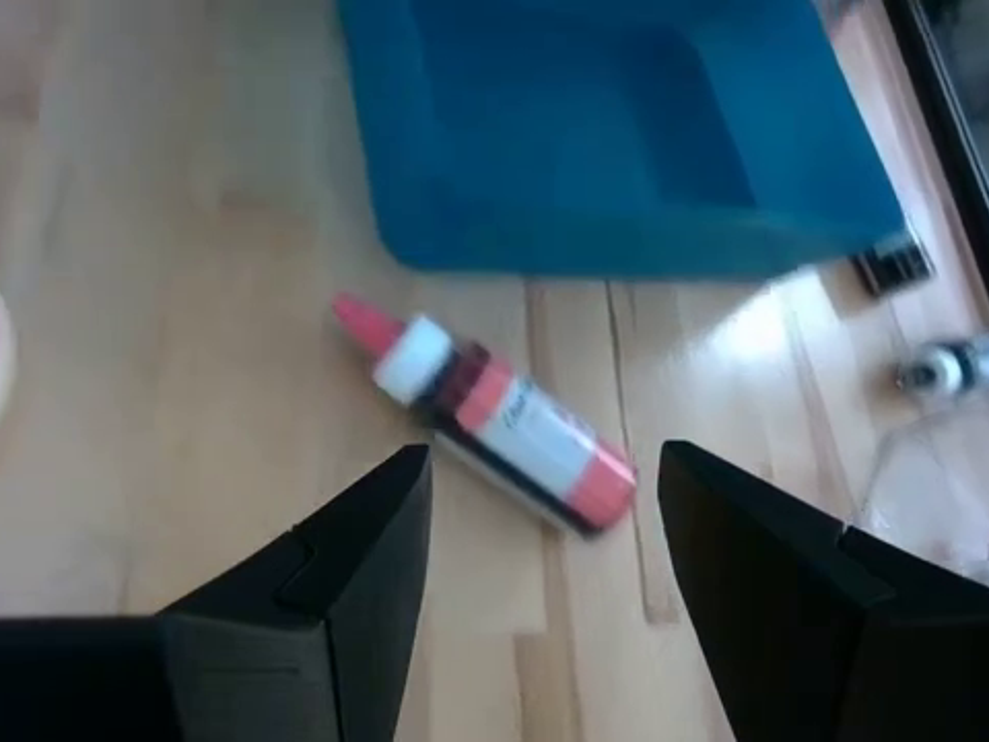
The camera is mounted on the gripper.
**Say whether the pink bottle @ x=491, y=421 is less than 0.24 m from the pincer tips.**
yes

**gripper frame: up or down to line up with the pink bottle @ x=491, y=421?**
down

